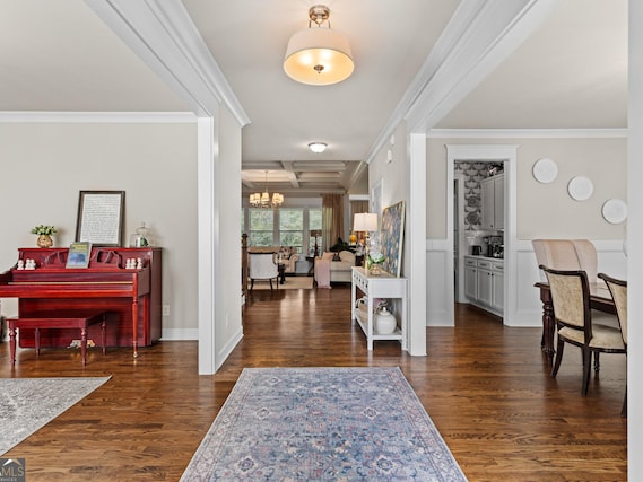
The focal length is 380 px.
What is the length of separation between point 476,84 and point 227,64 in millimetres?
1894

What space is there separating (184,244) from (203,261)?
46.9 inches

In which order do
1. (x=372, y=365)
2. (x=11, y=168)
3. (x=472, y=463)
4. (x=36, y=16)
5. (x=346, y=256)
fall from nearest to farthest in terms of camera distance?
1. (x=472, y=463)
2. (x=36, y=16)
3. (x=372, y=365)
4. (x=11, y=168)
5. (x=346, y=256)

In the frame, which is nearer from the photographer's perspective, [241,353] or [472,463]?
[472,463]

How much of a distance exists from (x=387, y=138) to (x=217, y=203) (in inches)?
103

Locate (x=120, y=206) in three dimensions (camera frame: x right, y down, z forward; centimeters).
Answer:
(-224, -39, 424)

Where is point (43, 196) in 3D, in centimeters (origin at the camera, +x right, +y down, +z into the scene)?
(-308, -49, 421)

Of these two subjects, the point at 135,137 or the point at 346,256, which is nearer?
the point at 135,137

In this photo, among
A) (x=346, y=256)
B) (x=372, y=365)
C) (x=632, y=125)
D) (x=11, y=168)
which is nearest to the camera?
(x=632, y=125)

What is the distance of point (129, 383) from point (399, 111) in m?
3.59

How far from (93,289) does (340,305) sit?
3.88 m

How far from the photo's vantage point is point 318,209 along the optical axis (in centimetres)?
1209

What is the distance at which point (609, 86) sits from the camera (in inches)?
139

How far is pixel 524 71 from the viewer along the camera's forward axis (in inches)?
126

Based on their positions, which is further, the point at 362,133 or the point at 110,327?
the point at 362,133

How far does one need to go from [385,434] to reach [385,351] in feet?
5.66

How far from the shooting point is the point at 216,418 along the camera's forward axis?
94.6 inches

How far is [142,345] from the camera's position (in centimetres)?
399

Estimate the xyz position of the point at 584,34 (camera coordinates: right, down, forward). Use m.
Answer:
(1.78, -1.40, 2.63)

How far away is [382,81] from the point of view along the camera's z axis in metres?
3.43

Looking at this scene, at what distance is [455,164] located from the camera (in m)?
6.92

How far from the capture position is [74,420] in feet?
7.78

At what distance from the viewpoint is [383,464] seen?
75.0 inches
